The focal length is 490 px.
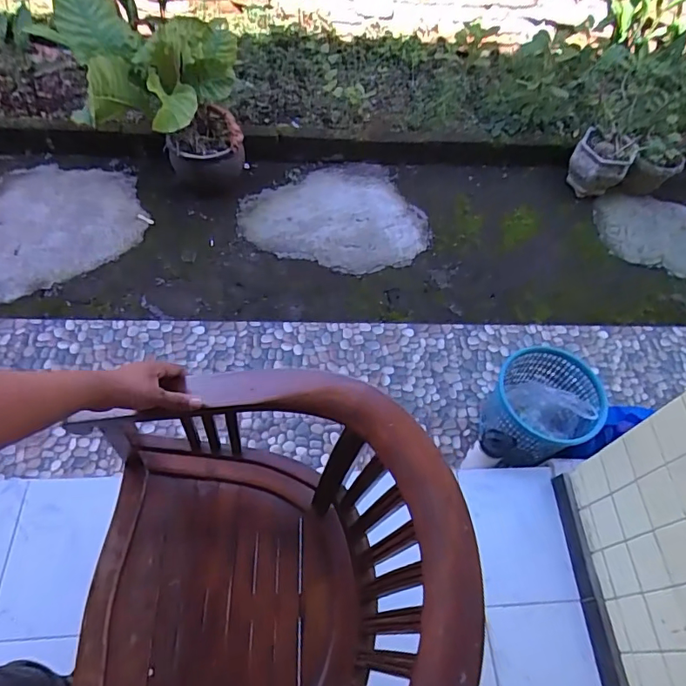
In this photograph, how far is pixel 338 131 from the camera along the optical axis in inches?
96.02

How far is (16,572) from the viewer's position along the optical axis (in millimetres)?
1212

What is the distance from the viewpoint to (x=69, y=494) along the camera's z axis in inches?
52.57

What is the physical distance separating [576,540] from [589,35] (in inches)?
84.45

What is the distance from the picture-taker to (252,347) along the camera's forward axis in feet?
6.004

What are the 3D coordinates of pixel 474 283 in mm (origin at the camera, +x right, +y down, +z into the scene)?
(558, -252, 2064)

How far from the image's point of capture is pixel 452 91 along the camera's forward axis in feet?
7.609

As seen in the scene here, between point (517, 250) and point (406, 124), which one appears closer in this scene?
point (517, 250)

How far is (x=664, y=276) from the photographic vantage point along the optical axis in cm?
203.9

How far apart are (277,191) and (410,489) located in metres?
1.976

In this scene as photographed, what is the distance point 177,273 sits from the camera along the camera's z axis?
82.16 inches

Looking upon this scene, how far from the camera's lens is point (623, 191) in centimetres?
215.8

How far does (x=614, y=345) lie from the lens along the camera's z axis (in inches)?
71.34

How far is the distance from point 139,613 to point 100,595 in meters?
0.074

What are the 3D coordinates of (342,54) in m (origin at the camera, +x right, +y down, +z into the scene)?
(-0.002, -1.467, 2.481)

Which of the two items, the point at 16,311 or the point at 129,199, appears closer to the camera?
the point at 16,311

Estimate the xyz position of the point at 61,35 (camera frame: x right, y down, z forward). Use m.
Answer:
(-1.007, -1.100, 1.745)

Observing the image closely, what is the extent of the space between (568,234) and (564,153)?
1.392ft

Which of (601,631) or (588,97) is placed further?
(588,97)

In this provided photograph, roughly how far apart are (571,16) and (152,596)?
106.06 inches

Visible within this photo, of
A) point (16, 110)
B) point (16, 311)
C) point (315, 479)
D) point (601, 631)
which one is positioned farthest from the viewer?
point (16, 110)

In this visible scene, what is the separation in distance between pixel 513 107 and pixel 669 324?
1180 millimetres

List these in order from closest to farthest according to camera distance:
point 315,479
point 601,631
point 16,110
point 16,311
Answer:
point 315,479 → point 601,631 → point 16,311 → point 16,110
